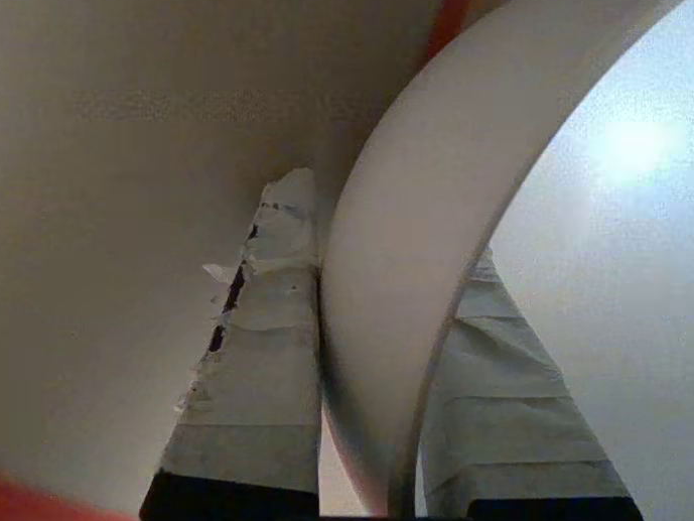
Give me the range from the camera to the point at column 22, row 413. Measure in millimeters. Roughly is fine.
156
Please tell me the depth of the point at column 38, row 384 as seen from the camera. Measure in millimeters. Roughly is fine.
153
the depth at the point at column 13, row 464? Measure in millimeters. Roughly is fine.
164
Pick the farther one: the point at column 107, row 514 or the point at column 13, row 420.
point at column 107, row 514
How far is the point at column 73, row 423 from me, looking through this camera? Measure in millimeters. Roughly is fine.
165
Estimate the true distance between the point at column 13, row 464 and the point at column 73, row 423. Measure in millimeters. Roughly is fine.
19
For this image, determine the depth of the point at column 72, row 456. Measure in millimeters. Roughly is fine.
172
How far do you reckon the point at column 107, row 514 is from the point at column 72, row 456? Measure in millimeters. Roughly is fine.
28
